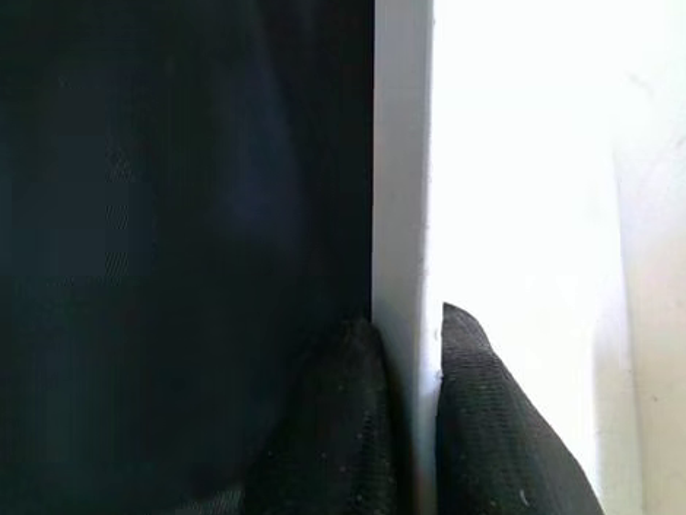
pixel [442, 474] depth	6.8 cm
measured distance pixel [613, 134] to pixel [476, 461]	16.1 cm
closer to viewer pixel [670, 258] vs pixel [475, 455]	pixel [475, 455]
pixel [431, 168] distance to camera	7.4 cm
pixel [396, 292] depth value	7.9 cm
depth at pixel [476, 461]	6.3 cm
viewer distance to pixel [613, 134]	19.2 cm
